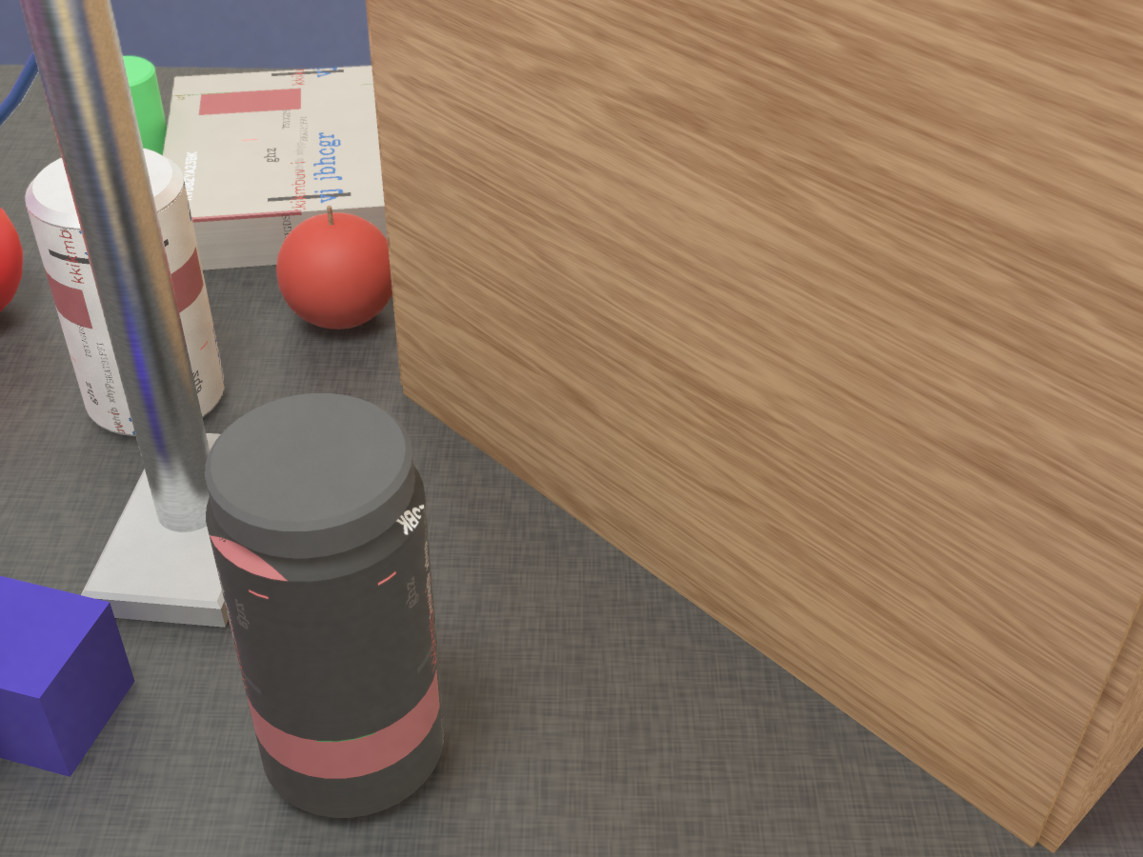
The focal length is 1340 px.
[request] hey which is further back, point <221, 2> or the jar located at <330, 599>
Answer in a sentence.
[reply] Between point <221, 2> and the jar located at <330, 599>, the one lying at greater depth is point <221, 2>.
[request] Where along the depth axis is the block located at <56, 674>, counting from the camera? A rough figure will do. Answer in a sentence.
[reply] From where the picture was taken, the block located at <56, 674> is about 47 centimetres away.
[request] In terms of distance from the camera, does point <388, 310> exceed point <668, 305>? True or false?
[reply] True.
[request] Would point <481, 488> be more than 100 centimetres from the camera in this shot? True or false?
[reply] False.
[request] Not the pixel distance, the real one: how far is point <481, 488> from the jar located at <330, 599>? A rough figure will do. Answer in a sentence.
[reply] In the real scene, point <481, 488> and the jar located at <330, 599> are separated by 21 centimetres, point to point.
[request] closer to camera: point <30, 692> or point <405, 333>? Answer in a sentence.
[reply] Of point <30, 692> and point <405, 333>, the shallower in depth is point <30, 692>.
